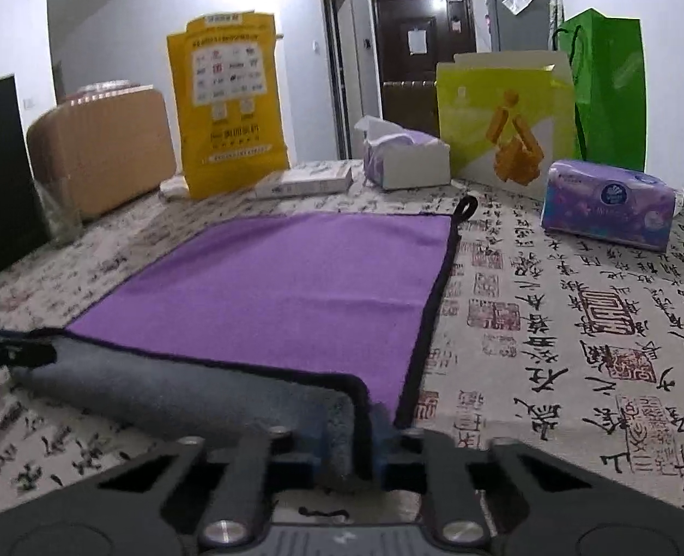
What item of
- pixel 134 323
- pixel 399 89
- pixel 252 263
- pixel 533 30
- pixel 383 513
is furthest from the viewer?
pixel 533 30

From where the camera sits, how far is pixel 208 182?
2.125 ft

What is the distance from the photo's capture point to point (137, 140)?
0.719 meters

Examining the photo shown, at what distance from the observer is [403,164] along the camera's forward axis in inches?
20.93

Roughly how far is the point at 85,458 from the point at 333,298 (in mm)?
188

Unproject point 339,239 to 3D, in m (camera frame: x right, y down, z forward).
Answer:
(-0.002, -0.036, 0.378)

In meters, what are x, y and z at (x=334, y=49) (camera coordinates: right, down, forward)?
(-0.079, -2.204, 3.462)

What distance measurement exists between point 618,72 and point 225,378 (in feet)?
1.845

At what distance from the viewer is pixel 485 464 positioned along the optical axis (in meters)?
0.077

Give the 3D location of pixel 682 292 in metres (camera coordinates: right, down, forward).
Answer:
(0.275, 0.004, 0.242)

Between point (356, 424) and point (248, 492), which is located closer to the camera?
point (248, 492)

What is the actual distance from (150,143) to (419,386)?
0.798 metres

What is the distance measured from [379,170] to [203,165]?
11.62 inches

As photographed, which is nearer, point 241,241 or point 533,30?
point 241,241

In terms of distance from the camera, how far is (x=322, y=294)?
285 millimetres

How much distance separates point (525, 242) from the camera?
1.140 ft

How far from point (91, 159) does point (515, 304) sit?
718 mm

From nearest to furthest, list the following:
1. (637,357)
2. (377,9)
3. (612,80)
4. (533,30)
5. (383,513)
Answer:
(383,513)
(637,357)
(612,80)
(533,30)
(377,9)

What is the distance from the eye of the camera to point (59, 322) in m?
0.304

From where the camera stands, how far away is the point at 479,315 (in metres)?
0.248

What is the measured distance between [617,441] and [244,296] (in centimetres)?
25.7

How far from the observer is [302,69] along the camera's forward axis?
292.3 centimetres

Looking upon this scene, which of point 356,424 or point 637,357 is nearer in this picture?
point 356,424
